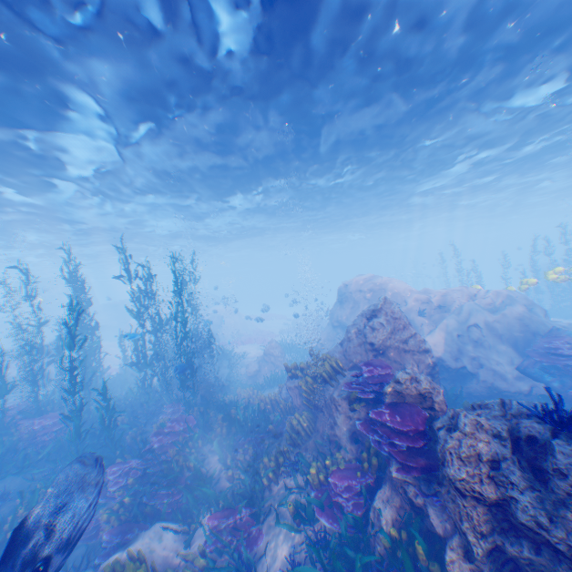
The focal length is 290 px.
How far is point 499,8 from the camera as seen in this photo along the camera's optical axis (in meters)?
8.28

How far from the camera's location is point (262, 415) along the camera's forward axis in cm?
1065

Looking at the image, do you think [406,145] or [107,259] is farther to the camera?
[107,259]

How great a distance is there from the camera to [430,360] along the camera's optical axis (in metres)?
9.38

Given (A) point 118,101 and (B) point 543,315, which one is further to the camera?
(B) point 543,315

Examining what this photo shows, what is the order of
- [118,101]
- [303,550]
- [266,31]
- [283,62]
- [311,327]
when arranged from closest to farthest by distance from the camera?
1. [303,550]
2. [266,31]
3. [283,62]
4. [118,101]
5. [311,327]

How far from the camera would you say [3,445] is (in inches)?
405

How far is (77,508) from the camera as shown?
4809 millimetres

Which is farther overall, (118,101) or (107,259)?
(107,259)

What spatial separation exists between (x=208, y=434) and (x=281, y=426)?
2.54 m

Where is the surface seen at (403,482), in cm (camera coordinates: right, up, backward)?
(212, -352, -525)

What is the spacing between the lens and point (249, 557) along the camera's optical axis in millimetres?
6262

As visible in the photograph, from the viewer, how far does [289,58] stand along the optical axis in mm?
9206

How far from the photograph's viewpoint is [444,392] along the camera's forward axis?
10.4 metres

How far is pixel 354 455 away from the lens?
714 centimetres

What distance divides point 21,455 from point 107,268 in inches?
1930

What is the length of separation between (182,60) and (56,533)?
37.7 ft

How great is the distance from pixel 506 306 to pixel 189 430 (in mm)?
14907

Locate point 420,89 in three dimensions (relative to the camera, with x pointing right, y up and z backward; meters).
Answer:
(5.37, 7.83, -11.58)

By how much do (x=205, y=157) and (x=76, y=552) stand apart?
15.6 m

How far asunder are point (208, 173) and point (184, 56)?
8607 mm

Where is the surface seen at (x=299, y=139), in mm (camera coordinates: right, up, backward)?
(664, 7254, -14425)

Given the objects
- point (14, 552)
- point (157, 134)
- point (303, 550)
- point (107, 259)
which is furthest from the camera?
point (107, 259)
